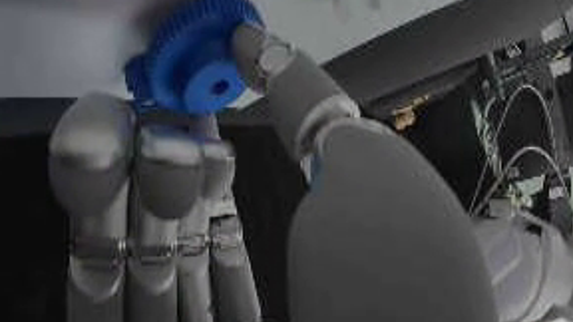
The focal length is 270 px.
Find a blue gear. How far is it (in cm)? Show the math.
Location: (188, 66)
Edges: (163, 23), (236, 96)
Size in pixels = √((236 − 163)² + (96 − 23)²) = 103 px
Physical size ≈ 4.7 cm
Distance = focal length × physical size ÷ size in pixels = 270 × 4.7 ÷ 103 = 12.3 cm
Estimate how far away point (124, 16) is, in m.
0.097
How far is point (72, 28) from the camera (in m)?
0.087
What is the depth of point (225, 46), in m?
0.116
